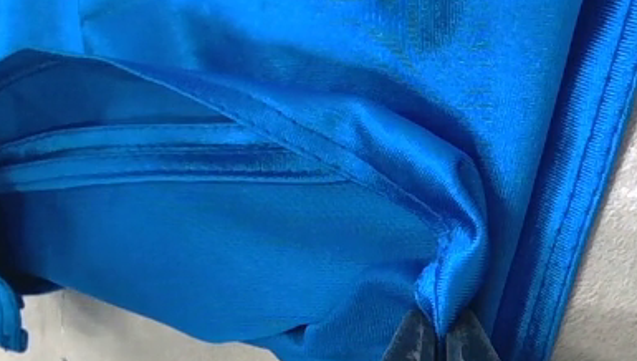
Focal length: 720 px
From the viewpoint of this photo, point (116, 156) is two hundred six millimetres away.
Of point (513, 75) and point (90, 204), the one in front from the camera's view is point (513, 75).
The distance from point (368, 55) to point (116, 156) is eighty-two millimetres.
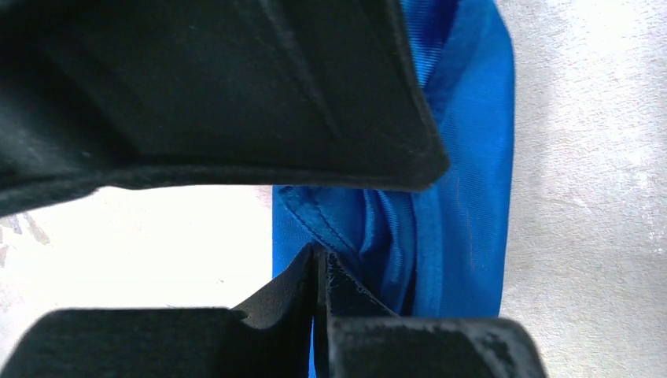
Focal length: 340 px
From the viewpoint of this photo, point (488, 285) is one hundred twenty-eight millimetres away.
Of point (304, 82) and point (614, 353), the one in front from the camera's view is point (304, 82).
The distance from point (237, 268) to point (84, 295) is one hundred thirty-three millimetres.
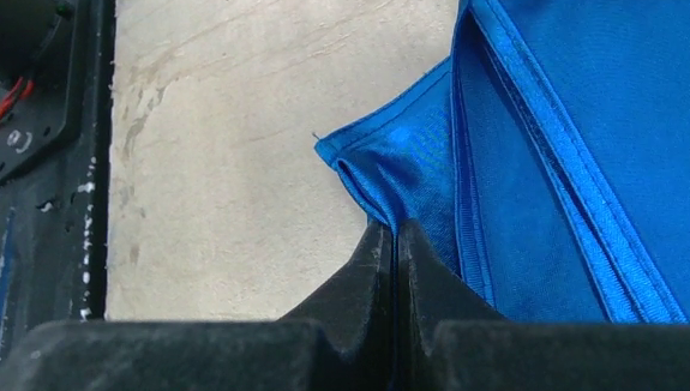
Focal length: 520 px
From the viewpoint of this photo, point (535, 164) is one hundred thirty-nine millimetres away.
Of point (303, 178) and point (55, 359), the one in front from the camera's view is point (55, 359).
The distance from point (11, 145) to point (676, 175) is three hundred thirty-three millimetres.
